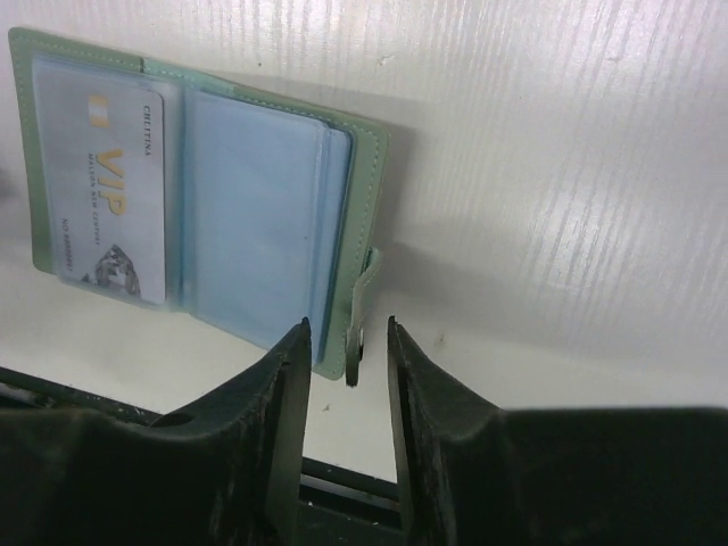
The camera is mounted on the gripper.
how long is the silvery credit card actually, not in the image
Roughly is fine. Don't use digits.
Nine centimetres

